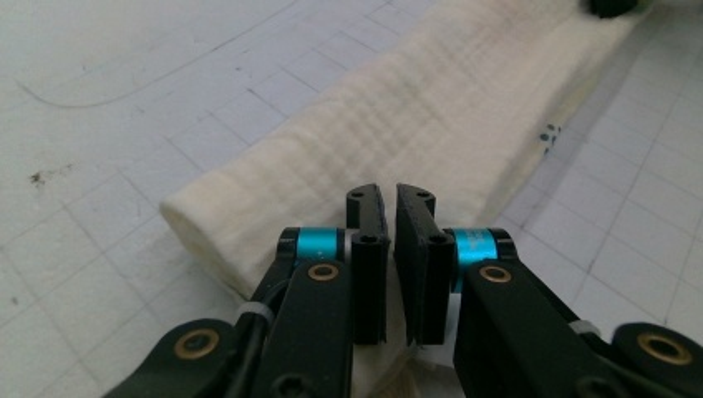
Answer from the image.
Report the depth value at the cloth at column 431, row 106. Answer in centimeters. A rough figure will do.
13 cm

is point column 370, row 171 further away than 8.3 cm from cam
yes

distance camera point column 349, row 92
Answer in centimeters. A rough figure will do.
12 cm

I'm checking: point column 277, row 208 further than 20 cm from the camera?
no

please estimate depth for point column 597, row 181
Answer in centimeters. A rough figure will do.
14 cm

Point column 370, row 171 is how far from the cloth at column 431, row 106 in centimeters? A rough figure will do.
4 cm

